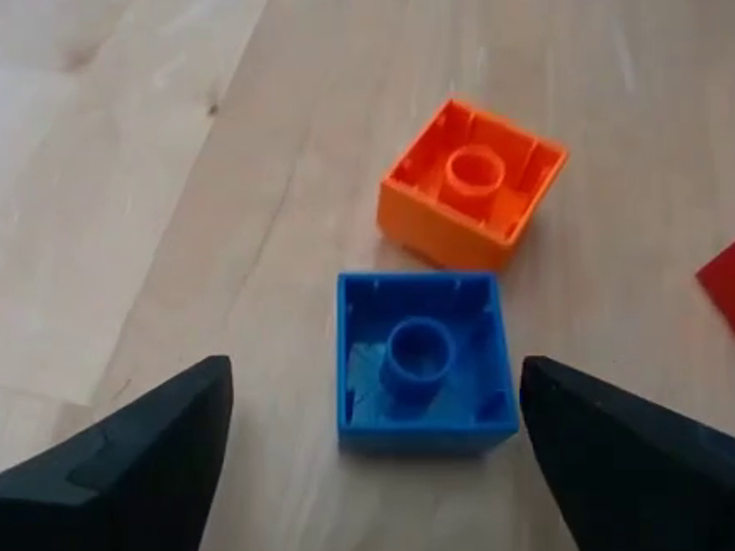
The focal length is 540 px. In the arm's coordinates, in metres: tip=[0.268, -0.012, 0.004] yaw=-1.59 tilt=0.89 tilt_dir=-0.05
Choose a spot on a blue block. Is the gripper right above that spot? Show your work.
Blue block: at (428, 356)
Where the gripper would land: (373, 389)
Offset right in the picture ≈ 0.010 m
Offset up in the picture ≈ 0.005 m
Picture right, in the arm's axes = (cos(yaw), sin(yaw)) = (cos(-1.59), sin(-1.59)) = (-0.019, -1.000)
Picture up, in the arm's axes = (-sin(yaw), cos(yaw)) = (1.000, -0.019)
Move = offset right * picture right + offset up * picture up = 0.010 * (-0.019, -1.000) + 0.005 * (1.000, -0.019) = (0.005, -0.010) m
Target = tip + move = (0.268, -0.012) + (0.005, -0.010) = (0.273, -0.022) m
Length of the move = sqrt(0.005^2 + (-0.010)^2) = 0.011 m
Lined up (within 0.02 m)? 0.011 < 0.02, so yes
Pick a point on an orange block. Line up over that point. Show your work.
Orange block: at (473, 179)
Where the gripper would land: (373, 389)
Offset right in the picture ≈ 0.025 m
Offset up in the picture ≈ 0.050 m
Picture right, in the arm's axes = (cos(yaw), sin(yaw)) = (cos(-1.59), sin(-1.59)) = (-0.019, -1.000)
Picture up, in the arm's axes = (-sin(yaw), cos(yaw)) = (1.000, -0.019)
Move = offset right * picture right + offset up * picture up = 0.025 * (-0.019, -1.000) + 0.050 * (1.000, -0.019) = (0.050, -0.026) m
Target = tip + move = (0.268, -0.012) + (0.050, -0.026) = (0.318, -0.038) m
Length of the move = sqrt(0.050^2 + (-0.026)^2) = 0.056 m
Lined up to begin with (within 0.02 m)? 0.056 >= 0.02, so no
